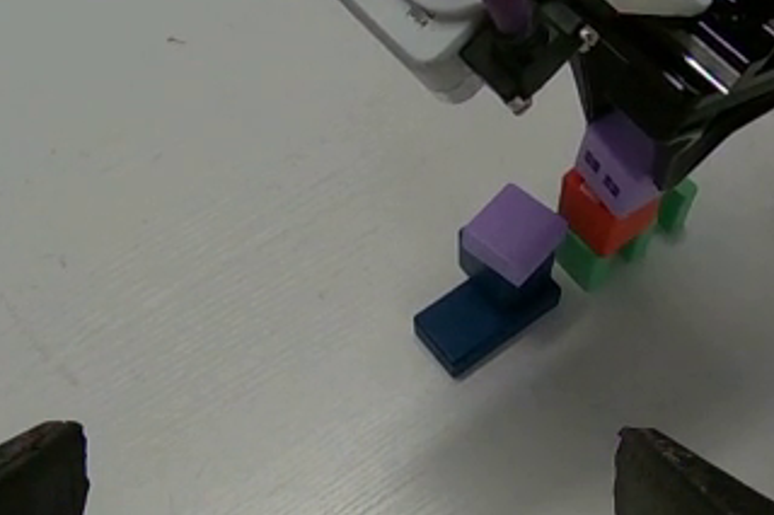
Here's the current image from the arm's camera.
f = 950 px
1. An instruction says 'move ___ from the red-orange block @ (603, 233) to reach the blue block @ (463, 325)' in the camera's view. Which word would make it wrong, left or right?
right
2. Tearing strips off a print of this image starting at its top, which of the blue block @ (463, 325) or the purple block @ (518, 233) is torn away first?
the purple block
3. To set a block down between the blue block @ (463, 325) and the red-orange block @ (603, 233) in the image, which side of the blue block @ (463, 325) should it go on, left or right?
right
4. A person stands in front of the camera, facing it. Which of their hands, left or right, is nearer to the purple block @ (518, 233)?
left
